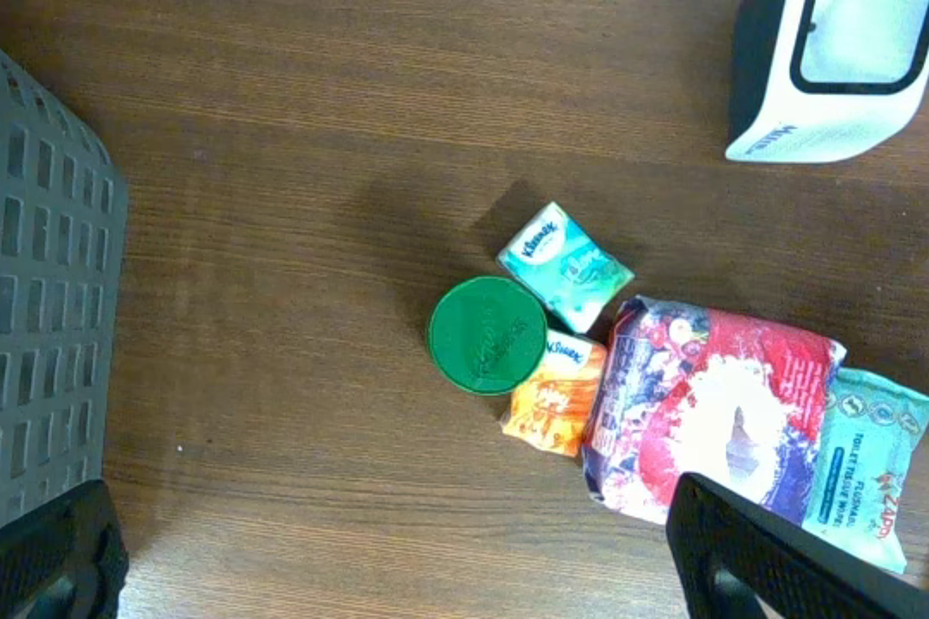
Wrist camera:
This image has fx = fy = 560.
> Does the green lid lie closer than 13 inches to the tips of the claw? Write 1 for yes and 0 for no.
1
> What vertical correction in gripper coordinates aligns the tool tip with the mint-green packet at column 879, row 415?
down 5.4 inches
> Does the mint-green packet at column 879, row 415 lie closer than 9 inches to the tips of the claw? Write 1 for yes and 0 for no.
0
